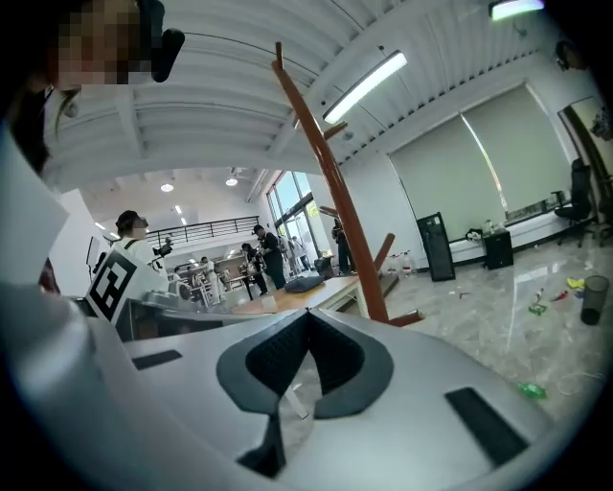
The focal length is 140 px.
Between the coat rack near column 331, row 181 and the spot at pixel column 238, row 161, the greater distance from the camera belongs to the spot at pixel column 238, row 161.
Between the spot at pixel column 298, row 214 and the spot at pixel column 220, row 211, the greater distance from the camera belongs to the spot at pixel column 220, row 211.
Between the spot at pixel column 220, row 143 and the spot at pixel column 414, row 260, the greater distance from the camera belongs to the spot at pixel column 414, row 260.
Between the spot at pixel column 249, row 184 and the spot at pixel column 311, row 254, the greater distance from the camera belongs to the spot at pixel column 249, row 184.
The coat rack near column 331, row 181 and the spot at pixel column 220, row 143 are 243 centimetres apart.
